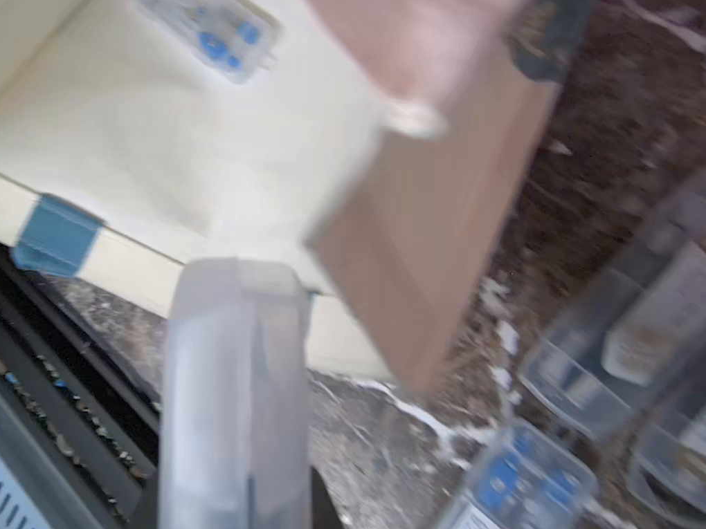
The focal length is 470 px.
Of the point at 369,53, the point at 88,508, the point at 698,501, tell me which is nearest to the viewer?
the point at 369,53

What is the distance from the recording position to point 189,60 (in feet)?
0.918

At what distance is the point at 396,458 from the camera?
0.946 ft

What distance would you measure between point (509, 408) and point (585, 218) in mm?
102

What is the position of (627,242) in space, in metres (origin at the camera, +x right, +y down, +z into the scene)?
(0.133, -0.013, 0.283)

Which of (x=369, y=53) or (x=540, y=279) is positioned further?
(x=540, y=279)

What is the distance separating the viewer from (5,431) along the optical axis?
1.049 feet

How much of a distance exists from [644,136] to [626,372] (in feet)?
0.372

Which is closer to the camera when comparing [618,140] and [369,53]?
[369,53]

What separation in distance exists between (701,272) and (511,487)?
0.127m

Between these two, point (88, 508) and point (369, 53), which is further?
point (88, 508)

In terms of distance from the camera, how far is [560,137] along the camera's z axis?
11.37 inches

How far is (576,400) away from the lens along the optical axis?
0.266 m

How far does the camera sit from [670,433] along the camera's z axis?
259 millimetres

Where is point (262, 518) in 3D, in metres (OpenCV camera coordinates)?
(-0.013, 0.033, 0.066)

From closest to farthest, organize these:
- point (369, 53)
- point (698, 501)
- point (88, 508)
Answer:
point (369, 53)
point (698, 501)
point (88, 508)

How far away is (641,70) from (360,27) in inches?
10.69

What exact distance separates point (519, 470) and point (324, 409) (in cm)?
10.1

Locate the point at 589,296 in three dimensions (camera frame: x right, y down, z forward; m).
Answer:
(0.110, 0.013, 0.271)

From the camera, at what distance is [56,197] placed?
0.756ft

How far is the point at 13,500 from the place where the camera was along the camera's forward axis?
12.37 inches

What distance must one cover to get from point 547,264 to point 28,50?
32.5 centimetres

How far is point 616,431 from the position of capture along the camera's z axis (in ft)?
0.913
